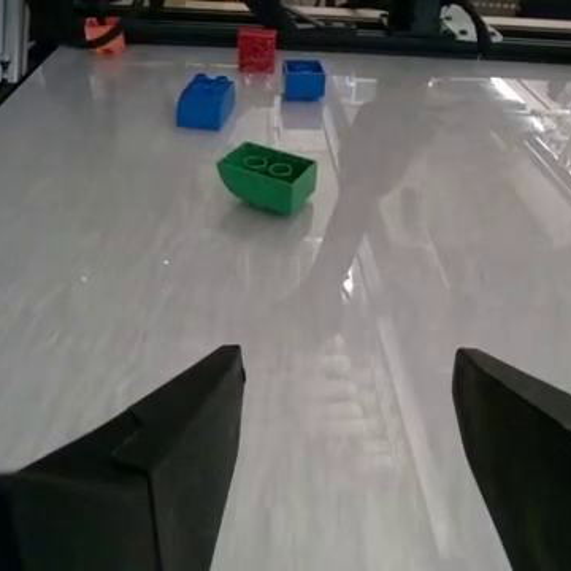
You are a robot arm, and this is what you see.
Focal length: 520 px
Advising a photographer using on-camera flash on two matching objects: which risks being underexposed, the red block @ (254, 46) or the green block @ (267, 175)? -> The red block.
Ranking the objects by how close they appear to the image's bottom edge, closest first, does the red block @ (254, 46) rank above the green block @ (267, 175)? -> No.
